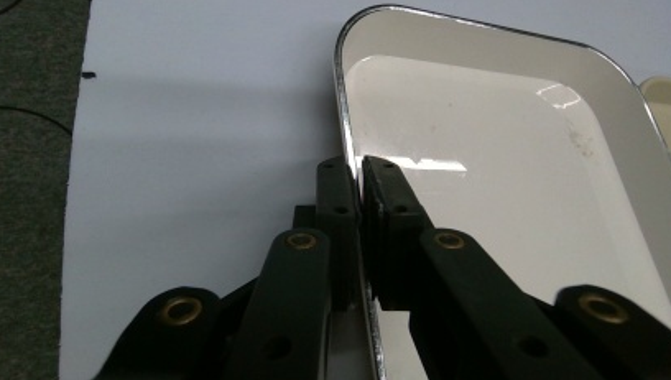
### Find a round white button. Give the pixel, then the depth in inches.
I can't tell, because I don't see any round white button.

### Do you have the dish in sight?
yes

